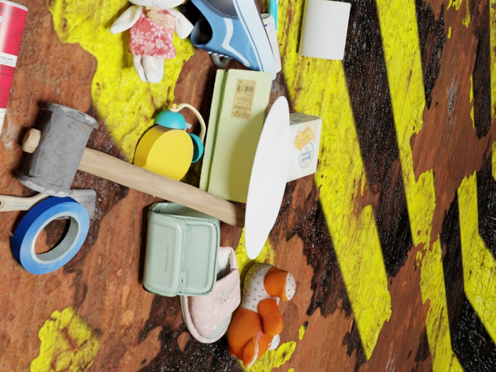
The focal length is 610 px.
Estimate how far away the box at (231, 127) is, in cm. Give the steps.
Edge pixels: (246, 69), (223, 198)
Real size ≈ 18.8 cm
Size in pixels = sqrt((246 - 223)^2 + (198 - 69)^2) = 131 px
Depth = focal length * real size / size in pixels = 610 * 18.8 / 131 = 87.5 cm
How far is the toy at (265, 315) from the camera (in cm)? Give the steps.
Edge pixels: (276, 267), (243, 366)
Real size ≈ 18.2 cm
Size in pixels = sqrt((276 - 243)^2 + (366 - 267)^2) = 104 px
Depth = focal length * real size / size in pixels = 610 * 18.2 / 104 = 106.8 cm
